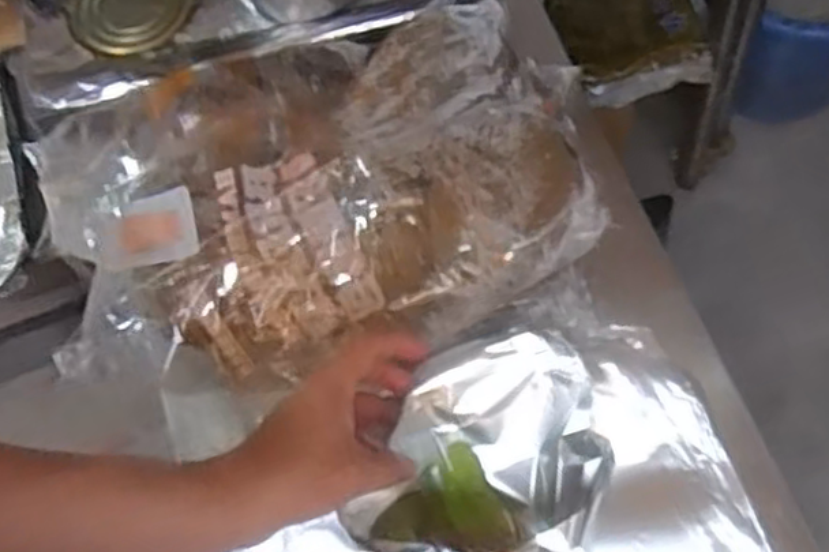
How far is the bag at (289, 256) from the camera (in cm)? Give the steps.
Edges: (68, 363), (581, 156)
Actual size: about 35.0 cm
Size in pixels = sqrt((581 - 68)^2 + (363 - 156)^2) = 553 px
Focal length: about 910 px
Distance from the camera = focal length * actual size / size in pixels = 910 * 35.0 / 553 = 57.6 cm
